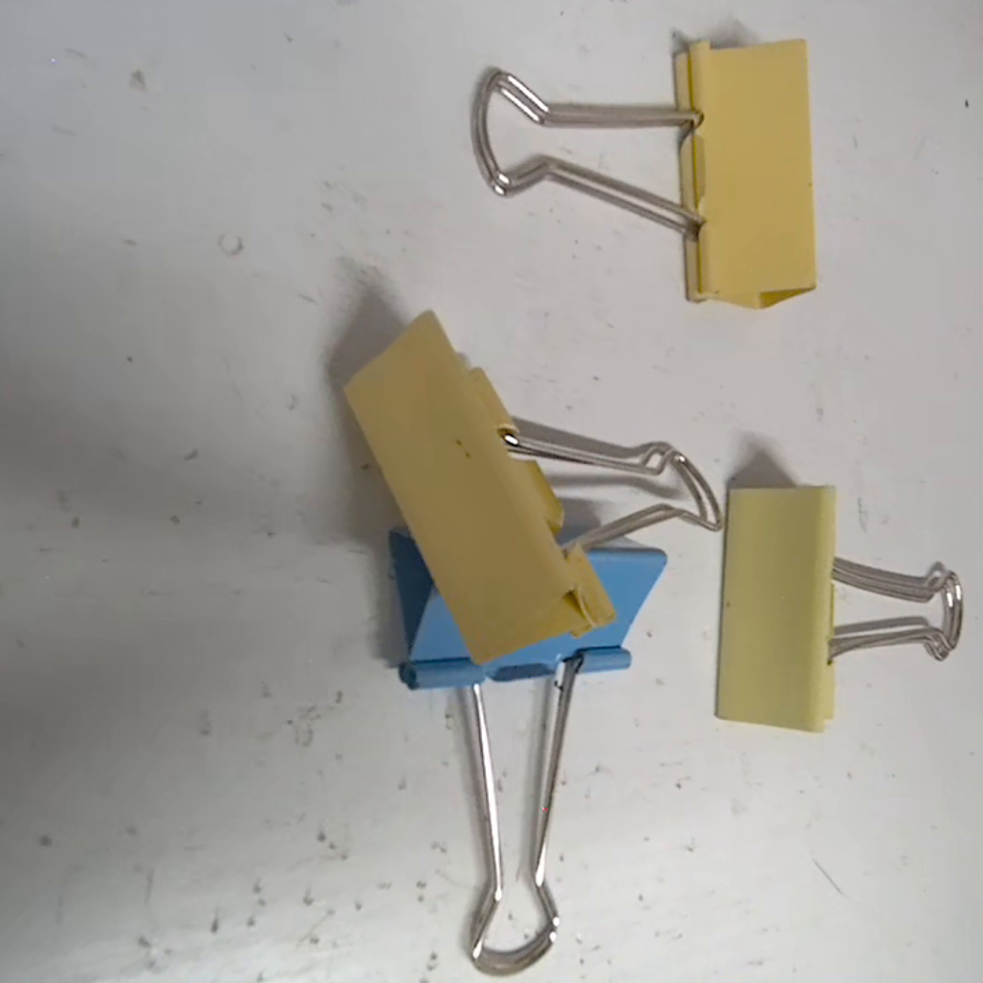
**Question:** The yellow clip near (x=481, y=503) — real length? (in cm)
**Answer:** Roughly 5.2 centimetres.

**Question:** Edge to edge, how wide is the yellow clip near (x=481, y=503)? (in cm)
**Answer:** Best guess: 2.2 centimetres.

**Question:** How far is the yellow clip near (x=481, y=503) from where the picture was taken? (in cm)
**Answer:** 14.4 centimetres or so.

